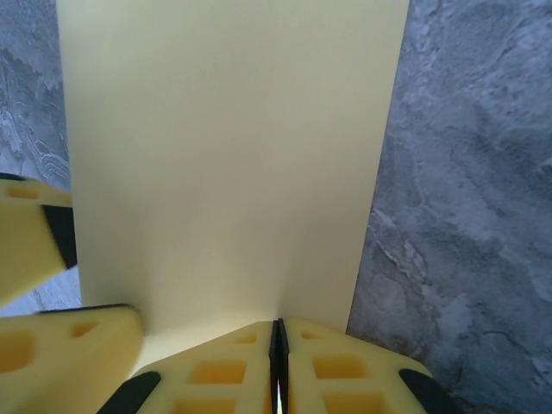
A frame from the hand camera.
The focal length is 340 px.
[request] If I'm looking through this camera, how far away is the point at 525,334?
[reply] Looks like 6.0 cm.
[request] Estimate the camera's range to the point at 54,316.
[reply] It's 7.9 cm away.
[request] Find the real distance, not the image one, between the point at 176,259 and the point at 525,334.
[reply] They're about 9.4 cm apart.
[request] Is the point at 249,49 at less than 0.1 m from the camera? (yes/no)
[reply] Yes.
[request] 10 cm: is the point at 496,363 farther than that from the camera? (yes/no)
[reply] No.
